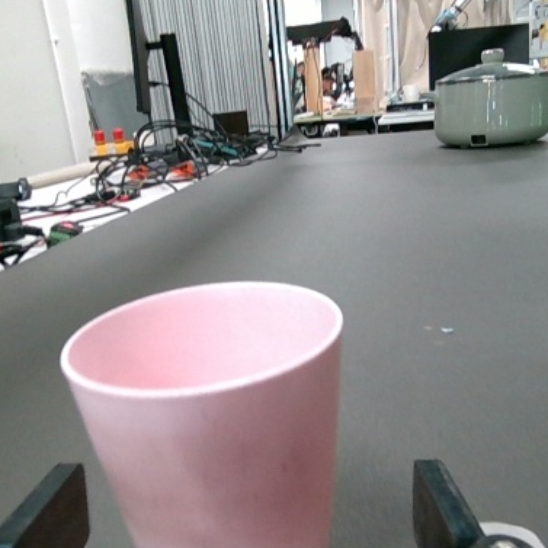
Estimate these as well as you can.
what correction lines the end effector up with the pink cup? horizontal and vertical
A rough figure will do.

Left by 11 millimeters, then up by 15 millimeters

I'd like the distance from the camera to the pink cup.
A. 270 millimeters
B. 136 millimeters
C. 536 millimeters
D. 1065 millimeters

B

